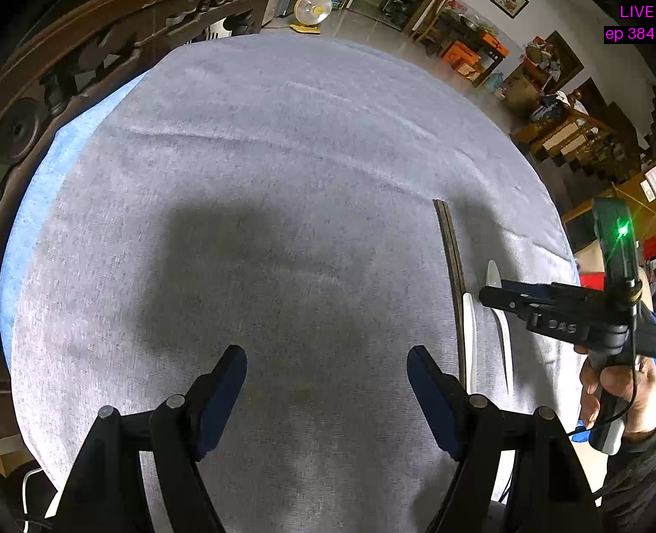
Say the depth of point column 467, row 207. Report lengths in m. 0.257 metres
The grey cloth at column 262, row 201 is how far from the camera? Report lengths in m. 0.172 metres
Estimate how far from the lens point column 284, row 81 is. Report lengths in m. 0.233 metres
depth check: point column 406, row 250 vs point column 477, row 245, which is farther point column 477, row 245
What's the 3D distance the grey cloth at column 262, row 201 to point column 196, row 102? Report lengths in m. 0.133 metres
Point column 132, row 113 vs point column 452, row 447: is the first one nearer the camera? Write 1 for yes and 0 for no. 0
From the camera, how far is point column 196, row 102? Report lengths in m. 0.185 metres
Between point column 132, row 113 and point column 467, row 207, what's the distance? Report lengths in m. 0.357 metres
